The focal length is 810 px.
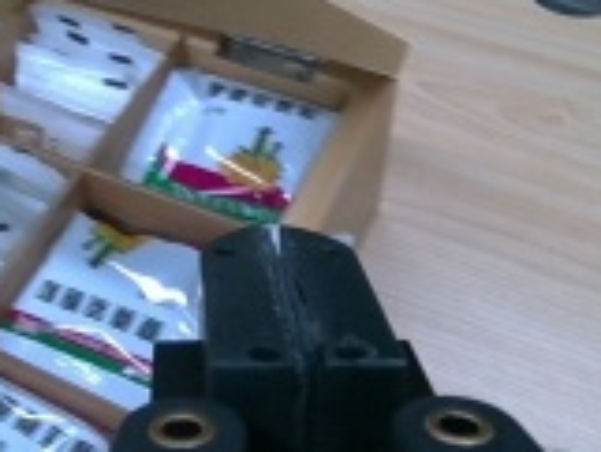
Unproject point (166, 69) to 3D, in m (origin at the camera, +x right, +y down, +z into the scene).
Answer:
(-0.050, -0.057, 0.293)

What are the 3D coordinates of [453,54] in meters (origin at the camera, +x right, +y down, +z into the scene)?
(0.072, -0.083, 0.405)

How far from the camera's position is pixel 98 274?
243mm

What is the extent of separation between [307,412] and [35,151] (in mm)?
212

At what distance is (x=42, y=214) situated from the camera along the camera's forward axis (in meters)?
0.249

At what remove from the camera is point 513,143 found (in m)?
0.370

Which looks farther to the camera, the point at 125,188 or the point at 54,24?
the point at 54,24

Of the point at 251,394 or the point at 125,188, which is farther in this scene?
the point at 125,188

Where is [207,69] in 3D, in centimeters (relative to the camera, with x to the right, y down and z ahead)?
(-3.5, -5.8, 29.9)

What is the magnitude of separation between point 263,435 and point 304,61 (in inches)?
9.09

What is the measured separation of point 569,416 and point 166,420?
253 mm

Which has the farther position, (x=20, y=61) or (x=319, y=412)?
(x=20, y=61)

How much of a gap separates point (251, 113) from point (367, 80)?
0.042 metres

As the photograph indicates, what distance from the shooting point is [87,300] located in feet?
0.780

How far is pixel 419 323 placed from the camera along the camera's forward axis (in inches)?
12.39

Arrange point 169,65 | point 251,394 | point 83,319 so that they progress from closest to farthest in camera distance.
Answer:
point 251,394, point 83,319, point 169,65

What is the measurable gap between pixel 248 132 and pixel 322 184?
0.036 meters

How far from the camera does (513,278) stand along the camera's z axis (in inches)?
12.92

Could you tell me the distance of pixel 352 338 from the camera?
0.263 ft

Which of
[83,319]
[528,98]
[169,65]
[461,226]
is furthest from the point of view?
[528,98]

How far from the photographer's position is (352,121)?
27.5cm

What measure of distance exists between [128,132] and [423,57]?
0.582 ft

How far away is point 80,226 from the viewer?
25.9 centimetres
